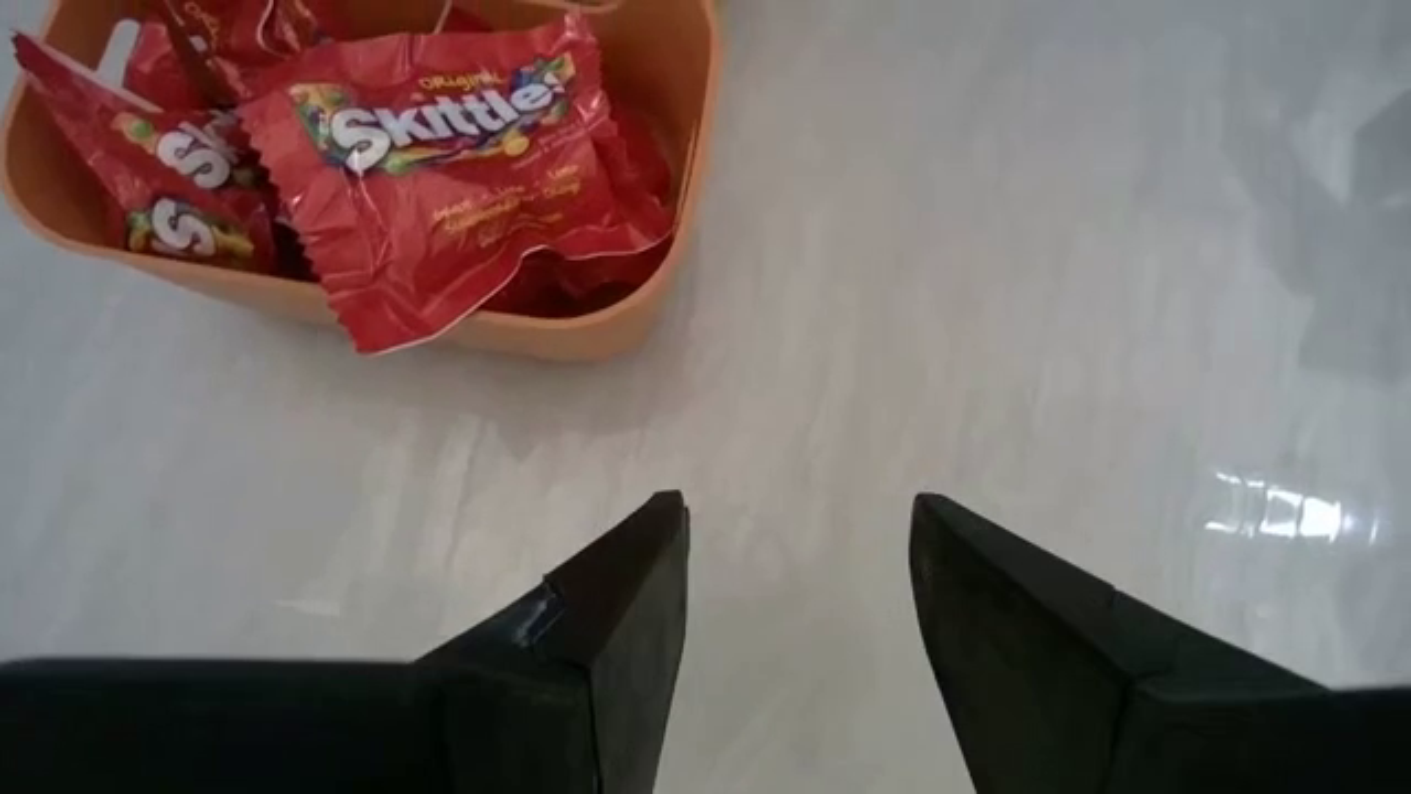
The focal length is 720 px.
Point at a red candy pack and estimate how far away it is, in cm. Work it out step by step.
Position in the image: (437, 142)
Edge pixels: (296, 229), (604, 95)
Size in pixels = sqrt((604 - 296)**2 + (229 - 95)**2) = 336 px
True size ~ 7.2 cm
Depth = focal length * true size / size in pixels = 720 * 7.2 / 336 = 15.4 cm
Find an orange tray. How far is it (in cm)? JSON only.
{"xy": [658, 36], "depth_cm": 19.3}
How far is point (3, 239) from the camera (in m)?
0.214
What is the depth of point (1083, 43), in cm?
25.4
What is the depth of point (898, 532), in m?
0.209
